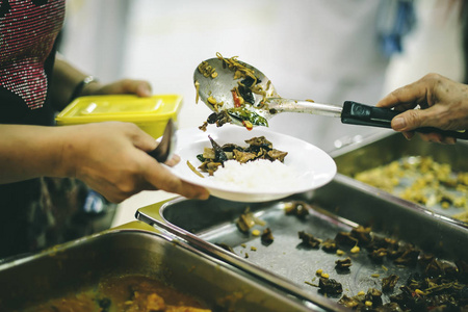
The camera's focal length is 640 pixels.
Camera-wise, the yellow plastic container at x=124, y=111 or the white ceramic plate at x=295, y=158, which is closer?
The white ceramic plate

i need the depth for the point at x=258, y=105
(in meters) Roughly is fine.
0.88 m

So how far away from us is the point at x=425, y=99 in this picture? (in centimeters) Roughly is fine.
92 cm

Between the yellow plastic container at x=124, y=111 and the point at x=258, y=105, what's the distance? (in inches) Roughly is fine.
9 in

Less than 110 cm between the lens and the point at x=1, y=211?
Yes

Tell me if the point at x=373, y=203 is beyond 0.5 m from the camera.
Yes

